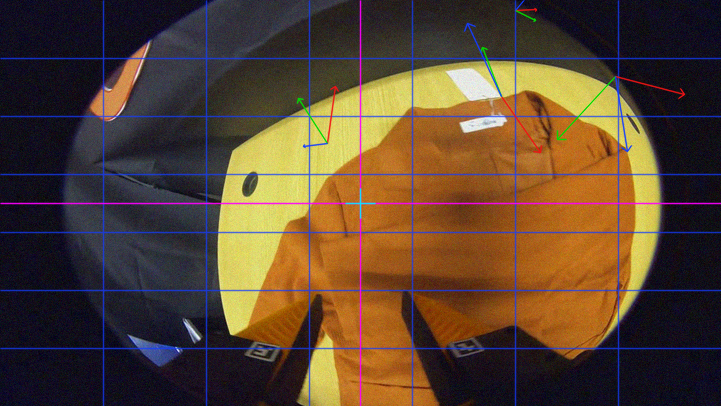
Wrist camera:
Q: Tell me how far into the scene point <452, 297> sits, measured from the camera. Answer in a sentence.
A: The depth is 0.153 m.
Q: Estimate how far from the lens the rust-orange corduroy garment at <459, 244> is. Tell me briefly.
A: Approximately 0.162 m.
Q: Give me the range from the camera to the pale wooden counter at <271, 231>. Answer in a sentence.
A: The depth is 0.307 m.
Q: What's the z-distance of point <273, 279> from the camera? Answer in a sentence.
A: I'd estimate 0.264 m.
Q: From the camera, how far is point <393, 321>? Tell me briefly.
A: Maybe 0.175 m.
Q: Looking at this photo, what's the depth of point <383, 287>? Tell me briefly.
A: 0.180 m.
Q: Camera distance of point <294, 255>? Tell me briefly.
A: Somewhere near 0.248 m.
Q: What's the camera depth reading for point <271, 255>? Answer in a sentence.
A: Point <271, 255> sits about 0.296 m away.
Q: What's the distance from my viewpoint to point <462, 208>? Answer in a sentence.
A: It's about 0.172 m away.
